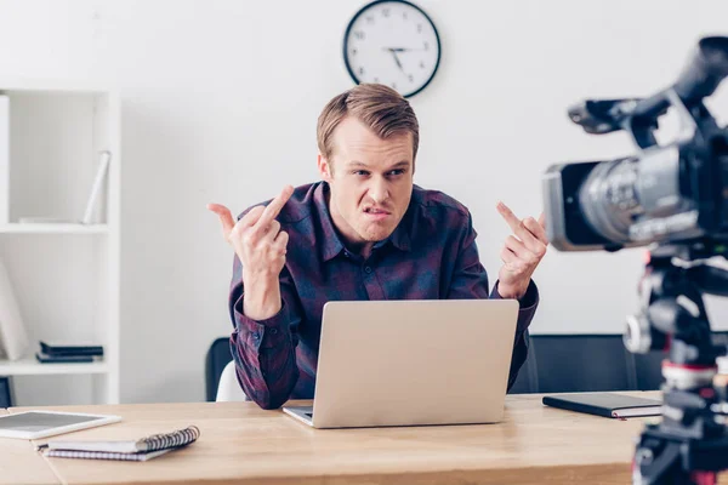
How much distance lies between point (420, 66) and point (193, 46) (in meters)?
0.74

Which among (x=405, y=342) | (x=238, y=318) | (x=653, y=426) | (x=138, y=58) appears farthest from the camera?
(x=138, y=58)

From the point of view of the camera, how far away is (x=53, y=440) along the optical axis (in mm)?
1319

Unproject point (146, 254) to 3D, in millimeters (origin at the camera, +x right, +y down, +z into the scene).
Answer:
(-671, 36, 2848)

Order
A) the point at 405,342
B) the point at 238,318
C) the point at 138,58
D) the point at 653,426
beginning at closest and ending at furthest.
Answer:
the point at 653,426 → the point at 405,342 → the point at 238,318 → the point at 138,58

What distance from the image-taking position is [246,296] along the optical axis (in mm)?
1684

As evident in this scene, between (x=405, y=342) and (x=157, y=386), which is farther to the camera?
(x=157, y=386)

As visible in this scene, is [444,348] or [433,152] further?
[433,152]

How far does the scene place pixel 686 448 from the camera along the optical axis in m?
0.89

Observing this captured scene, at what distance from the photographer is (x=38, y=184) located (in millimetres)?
2754

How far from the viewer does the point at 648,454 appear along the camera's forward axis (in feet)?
3.03

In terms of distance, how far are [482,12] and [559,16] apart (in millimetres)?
284

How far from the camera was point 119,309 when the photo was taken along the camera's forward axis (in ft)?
8.69

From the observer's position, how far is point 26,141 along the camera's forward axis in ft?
9.00

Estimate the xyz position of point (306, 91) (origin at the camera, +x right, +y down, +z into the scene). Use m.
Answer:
(-0.18, -0.48, 2.96)

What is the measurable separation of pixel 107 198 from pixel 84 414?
1176 mm

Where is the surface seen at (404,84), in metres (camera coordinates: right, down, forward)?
(0.13, -0.52, 3.03)

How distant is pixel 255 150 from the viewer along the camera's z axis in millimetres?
2926

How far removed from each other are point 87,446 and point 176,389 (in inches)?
66.1

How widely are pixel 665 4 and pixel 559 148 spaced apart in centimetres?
65

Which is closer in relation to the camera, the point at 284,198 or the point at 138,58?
the point at 284,198

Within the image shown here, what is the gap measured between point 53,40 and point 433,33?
1.19 m

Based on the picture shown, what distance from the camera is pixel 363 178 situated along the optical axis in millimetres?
1938
